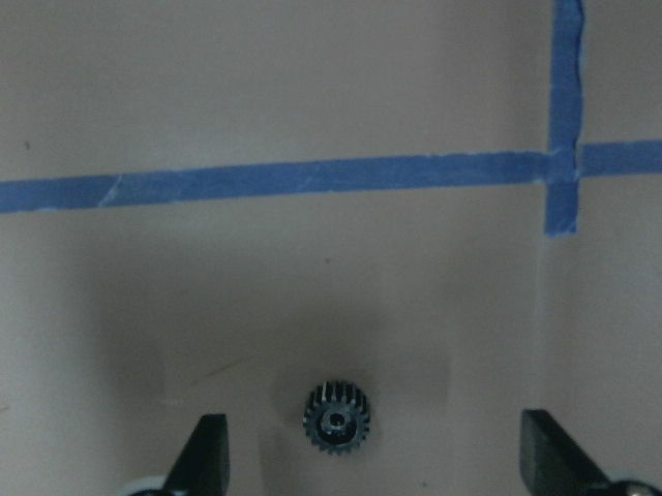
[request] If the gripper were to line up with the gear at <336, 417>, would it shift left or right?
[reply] left
